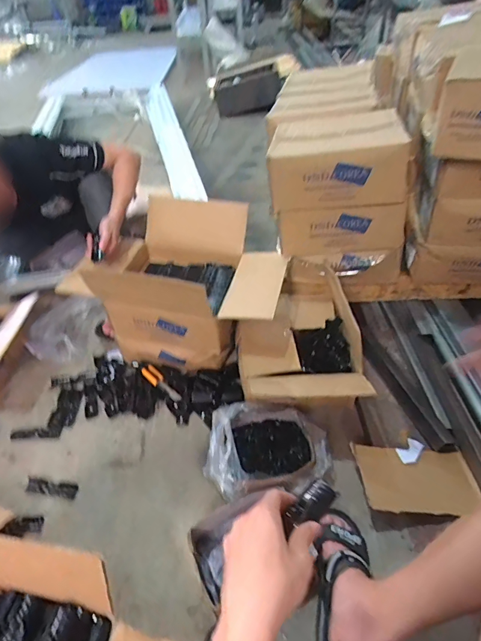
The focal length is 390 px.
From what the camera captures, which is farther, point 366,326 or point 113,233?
point 366,326

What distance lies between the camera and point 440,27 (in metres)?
1.162

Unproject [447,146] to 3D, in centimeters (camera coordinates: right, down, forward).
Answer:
(42.6, -35.9, 80.0)

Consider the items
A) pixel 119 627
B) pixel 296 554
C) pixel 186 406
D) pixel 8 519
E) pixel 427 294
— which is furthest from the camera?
pixel 427 294

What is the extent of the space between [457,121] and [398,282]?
489 millimetres

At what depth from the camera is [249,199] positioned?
5.585 ft

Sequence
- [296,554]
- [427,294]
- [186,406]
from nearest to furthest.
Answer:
1. [296,554]
2. [186,406]
3. [427,294]

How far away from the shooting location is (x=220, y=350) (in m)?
1.007

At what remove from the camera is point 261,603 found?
317 mm

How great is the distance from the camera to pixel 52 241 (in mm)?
1300

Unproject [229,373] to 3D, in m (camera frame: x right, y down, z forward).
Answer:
(-0.032, 0.152, 1.121)

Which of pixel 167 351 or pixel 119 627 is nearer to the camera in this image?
pixel 119 627

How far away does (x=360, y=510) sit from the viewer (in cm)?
81.9

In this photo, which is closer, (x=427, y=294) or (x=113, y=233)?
(x=113, y=233)

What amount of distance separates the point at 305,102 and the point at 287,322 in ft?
2.555

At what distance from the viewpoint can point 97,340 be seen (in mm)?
1222

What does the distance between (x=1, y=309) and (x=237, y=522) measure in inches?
49.44

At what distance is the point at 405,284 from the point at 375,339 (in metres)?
0.189

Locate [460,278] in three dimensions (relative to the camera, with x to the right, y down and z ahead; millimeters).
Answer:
(609, -118, 1074)

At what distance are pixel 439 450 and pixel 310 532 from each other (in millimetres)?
626

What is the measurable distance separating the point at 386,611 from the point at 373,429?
0.379m

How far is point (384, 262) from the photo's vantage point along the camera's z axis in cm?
105.6

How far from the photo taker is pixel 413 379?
103.8 centimetres
